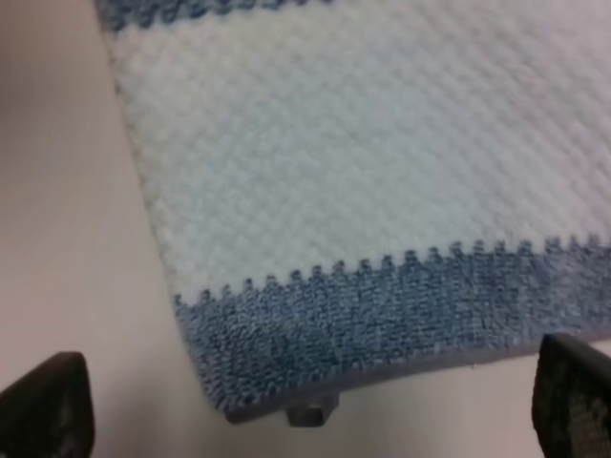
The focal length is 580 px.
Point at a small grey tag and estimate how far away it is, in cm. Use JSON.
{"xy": [311, 412], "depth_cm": 23.7}
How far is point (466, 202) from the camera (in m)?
0.192
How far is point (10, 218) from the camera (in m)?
0.210
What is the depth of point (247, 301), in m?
0.197
